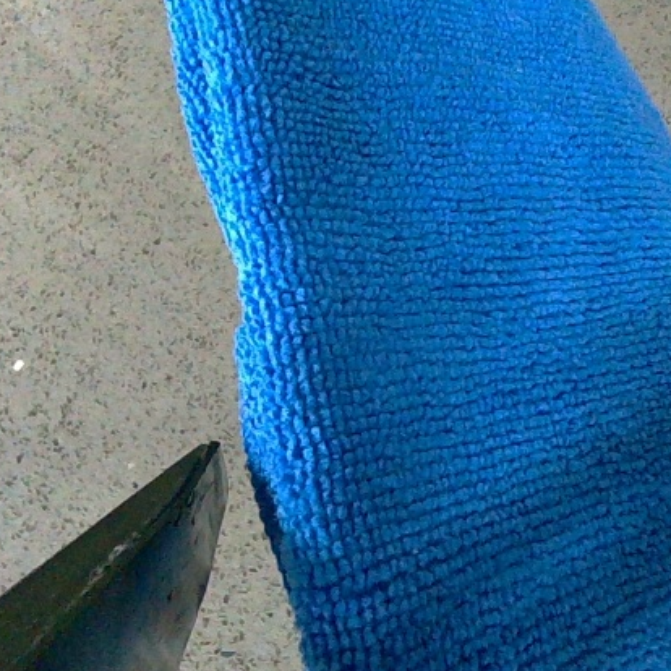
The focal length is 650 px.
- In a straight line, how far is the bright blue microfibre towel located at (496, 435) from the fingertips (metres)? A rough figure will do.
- about 0.01 metres
